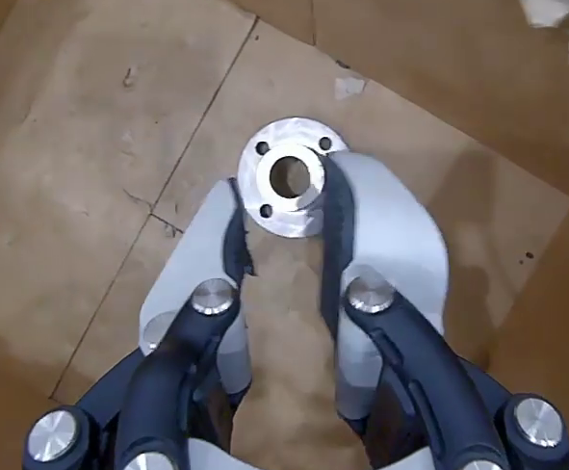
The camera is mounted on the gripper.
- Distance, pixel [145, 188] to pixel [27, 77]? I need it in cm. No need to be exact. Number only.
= 8
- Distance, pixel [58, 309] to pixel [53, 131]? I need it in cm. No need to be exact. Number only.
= 9
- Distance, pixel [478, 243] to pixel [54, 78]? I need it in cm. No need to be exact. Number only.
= 23
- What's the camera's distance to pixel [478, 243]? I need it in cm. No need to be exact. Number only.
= 22
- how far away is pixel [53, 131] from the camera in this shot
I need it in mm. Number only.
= 246
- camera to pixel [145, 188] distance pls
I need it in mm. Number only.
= 243
